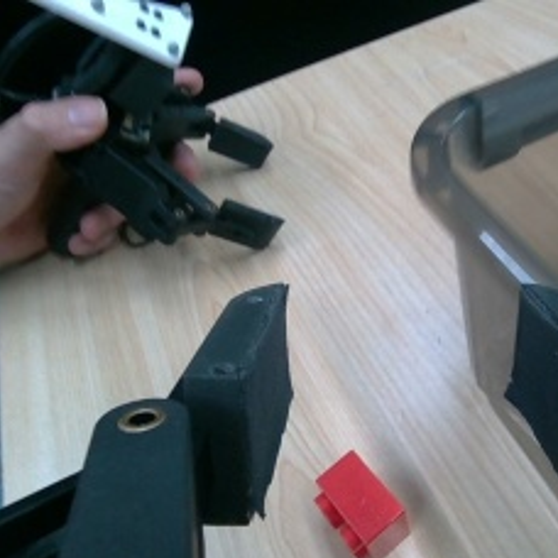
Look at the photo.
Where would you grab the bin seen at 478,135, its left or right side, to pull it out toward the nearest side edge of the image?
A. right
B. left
A. right
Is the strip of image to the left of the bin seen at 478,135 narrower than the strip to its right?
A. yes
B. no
B. no
